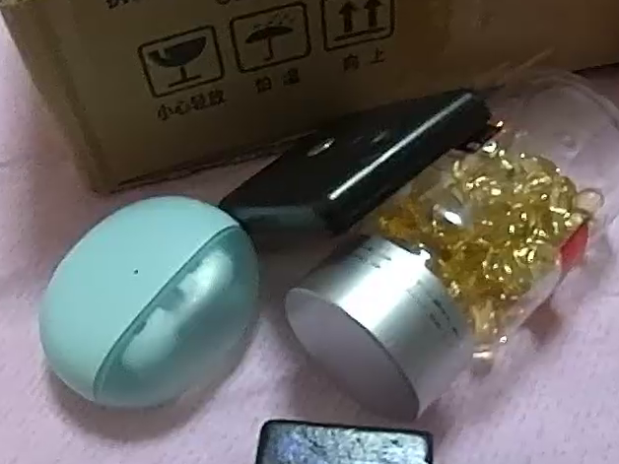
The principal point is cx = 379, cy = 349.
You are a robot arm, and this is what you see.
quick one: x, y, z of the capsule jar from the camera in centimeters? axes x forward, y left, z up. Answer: (15.6, -2.1, 1.5)
